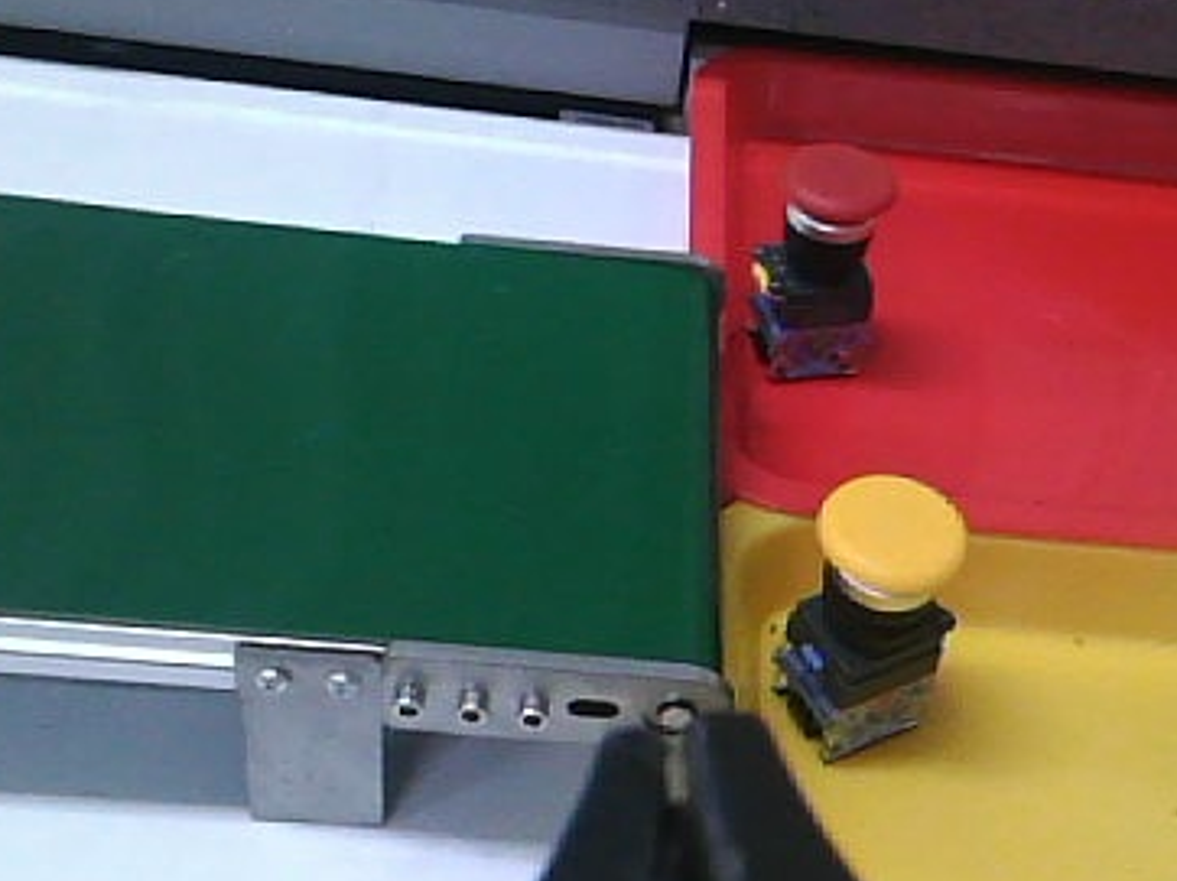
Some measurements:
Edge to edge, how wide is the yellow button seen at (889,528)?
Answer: 3.6 centimetres
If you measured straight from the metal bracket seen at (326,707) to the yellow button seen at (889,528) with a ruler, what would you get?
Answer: 14.2 centimetres
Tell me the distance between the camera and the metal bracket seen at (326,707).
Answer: 37.2 centimetres
